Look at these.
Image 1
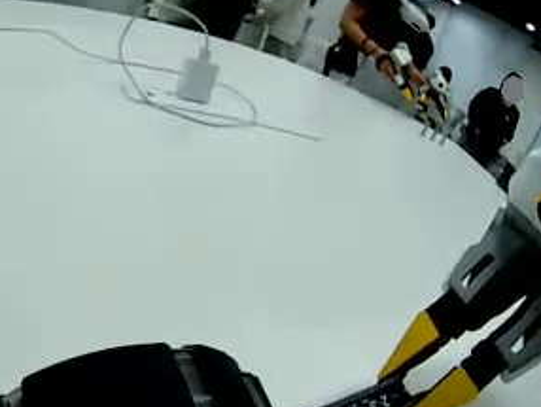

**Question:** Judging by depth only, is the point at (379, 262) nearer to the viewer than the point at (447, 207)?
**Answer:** Yes.

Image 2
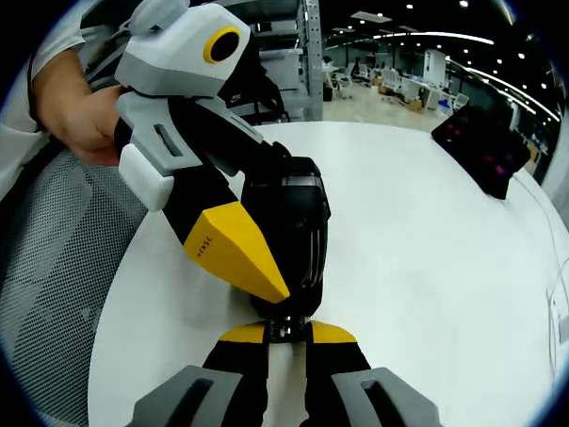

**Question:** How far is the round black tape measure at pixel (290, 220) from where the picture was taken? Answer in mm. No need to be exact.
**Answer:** 87

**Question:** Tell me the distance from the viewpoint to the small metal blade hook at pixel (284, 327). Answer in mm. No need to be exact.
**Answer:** 108

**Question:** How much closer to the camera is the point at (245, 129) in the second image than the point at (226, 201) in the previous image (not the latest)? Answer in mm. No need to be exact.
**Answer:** 191

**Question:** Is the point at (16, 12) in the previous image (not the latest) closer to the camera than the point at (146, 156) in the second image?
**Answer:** No.

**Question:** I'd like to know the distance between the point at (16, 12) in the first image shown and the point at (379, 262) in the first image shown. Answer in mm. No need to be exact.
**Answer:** 778

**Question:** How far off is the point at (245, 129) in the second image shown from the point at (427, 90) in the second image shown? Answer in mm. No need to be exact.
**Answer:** 4372

